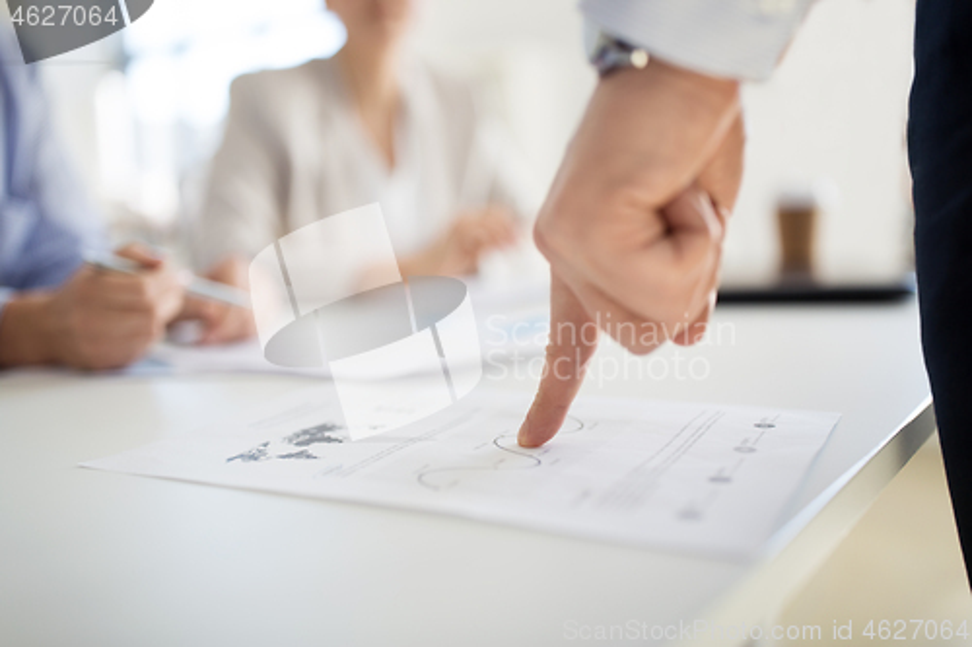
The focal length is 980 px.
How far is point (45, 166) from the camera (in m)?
0.985
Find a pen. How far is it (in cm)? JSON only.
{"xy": [189, 282], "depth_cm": 76.6}
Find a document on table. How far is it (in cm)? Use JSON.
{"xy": [516, 484], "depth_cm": 37.6}
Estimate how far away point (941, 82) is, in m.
0.372
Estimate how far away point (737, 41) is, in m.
0.375
